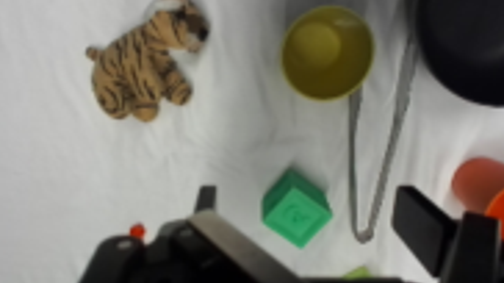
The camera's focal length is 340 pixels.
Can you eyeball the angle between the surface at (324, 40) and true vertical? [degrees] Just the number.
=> 88
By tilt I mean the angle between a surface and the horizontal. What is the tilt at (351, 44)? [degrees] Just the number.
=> 52
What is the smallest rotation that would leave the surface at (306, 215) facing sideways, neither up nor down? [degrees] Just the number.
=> 88
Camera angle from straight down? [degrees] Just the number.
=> 18
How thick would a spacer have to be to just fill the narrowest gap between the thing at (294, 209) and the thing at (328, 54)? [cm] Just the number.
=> 9.0
